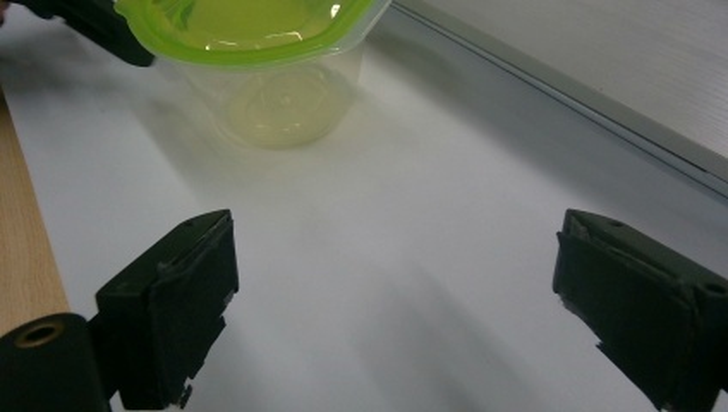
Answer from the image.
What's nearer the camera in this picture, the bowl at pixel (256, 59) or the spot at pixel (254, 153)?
the bowl at pixel (256, 59)
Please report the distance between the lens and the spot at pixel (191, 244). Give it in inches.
around 2.9 inches
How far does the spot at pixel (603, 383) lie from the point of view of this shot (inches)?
around 4.9 inches
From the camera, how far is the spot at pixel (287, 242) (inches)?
around 6.3 inches
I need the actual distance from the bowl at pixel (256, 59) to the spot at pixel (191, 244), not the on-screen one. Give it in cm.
around 8.0 centimetres
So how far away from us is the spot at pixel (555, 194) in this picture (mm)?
around 168 millimetres
